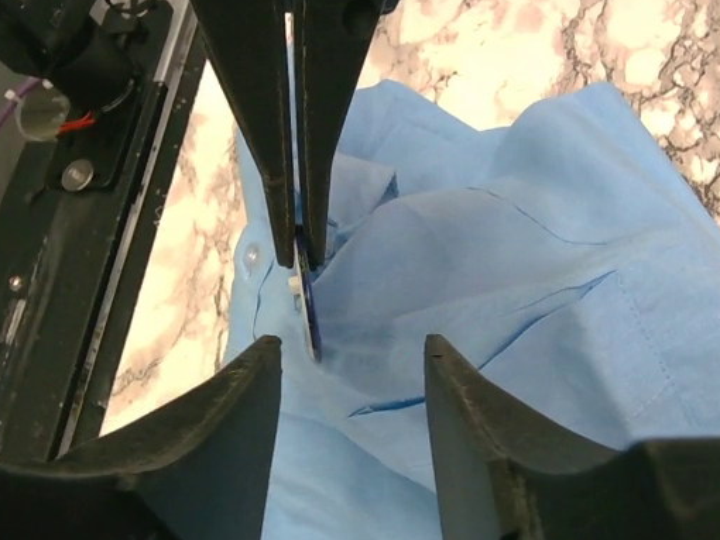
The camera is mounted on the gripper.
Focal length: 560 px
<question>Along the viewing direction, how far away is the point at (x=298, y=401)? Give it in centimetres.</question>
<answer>31.7 centimetres</answer>
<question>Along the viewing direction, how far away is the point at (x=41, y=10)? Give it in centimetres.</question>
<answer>38.5 centimetres</answer>
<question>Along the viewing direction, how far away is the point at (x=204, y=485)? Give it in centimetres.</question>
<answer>8.2 centimetres</answer>
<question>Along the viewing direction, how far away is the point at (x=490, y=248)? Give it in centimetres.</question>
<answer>31.6 centimetres</answer>
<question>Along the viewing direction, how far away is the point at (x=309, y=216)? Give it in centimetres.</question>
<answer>15.7 centimetres</answer>
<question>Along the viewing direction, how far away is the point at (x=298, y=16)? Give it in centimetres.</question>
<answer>11.6 centimetres</answer>
